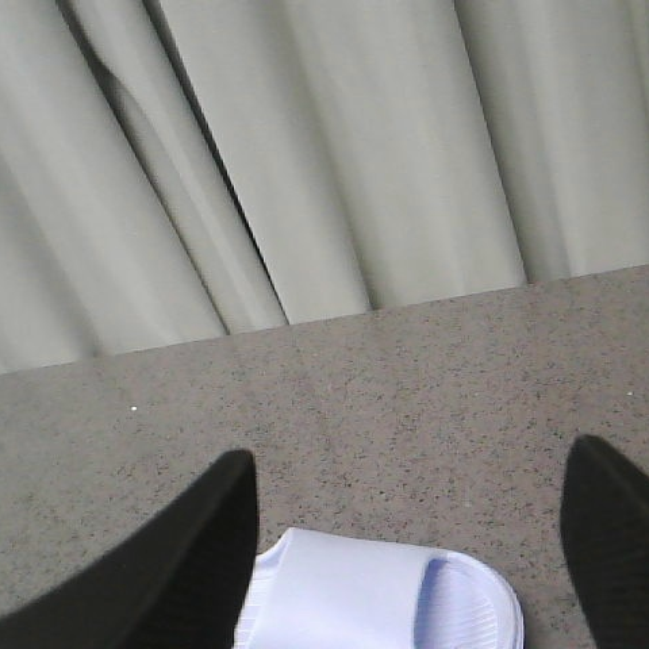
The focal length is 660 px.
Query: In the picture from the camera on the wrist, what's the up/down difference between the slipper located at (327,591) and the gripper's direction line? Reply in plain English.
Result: The vertical component of the slipper located at (327,591)'s offset from the gripper axis, in the wrist image, is 6.8 inches down.
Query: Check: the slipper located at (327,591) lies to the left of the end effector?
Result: Yes
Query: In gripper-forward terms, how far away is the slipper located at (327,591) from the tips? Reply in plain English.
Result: In the gripper's forward direction, the gap from the tips to the slipper located at (327,591) measures 6.3 inches.
